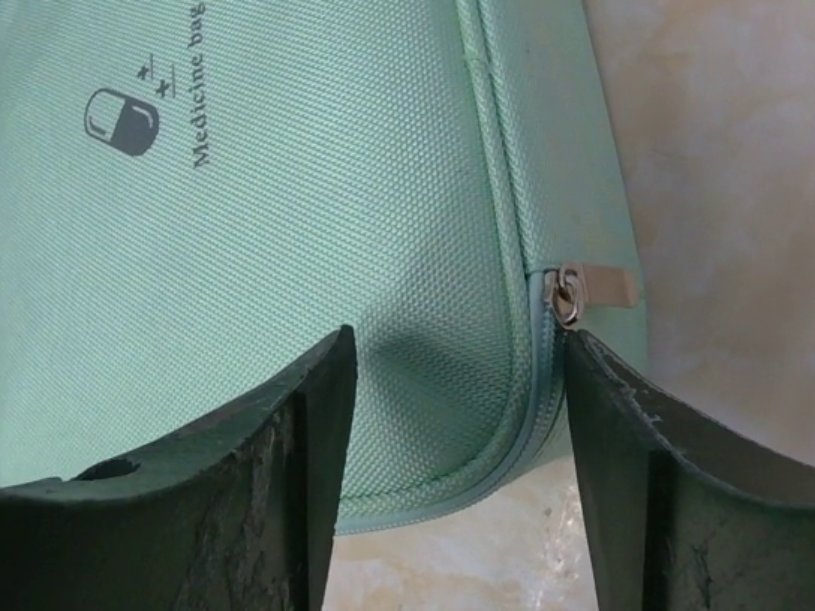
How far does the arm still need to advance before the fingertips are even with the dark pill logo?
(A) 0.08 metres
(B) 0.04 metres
(A) 0.08 metres
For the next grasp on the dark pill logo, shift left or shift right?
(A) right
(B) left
(B) left
